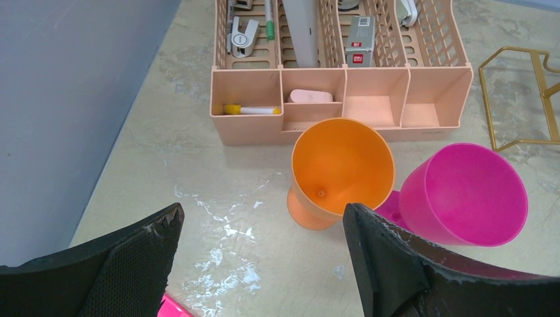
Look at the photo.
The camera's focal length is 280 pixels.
in the photo, which way should the gripper shift sideways to get out of the way of the orange cup at (343, 162)? Format: JSON
=> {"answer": "left"}
to avoid bumping into the pink cup at (463, 203), should the gripper go left or right? Format: JSON
=> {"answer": "left"}
If someone slid the tan organiser at (403, 96) over to the pink cup at (463, 203), would it travel up or down in the frame? Format: JSON
=> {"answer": "down"}
In the camera view, which horizontal direction from the gripper is the tan organiser at (403, 96) in? Format: JSON
=> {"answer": "right"}
Toward the orange cup at (343, 162) in the image: is the tan organiser at (403, 96) moved up or down? Format: JSON
=> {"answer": "down"}
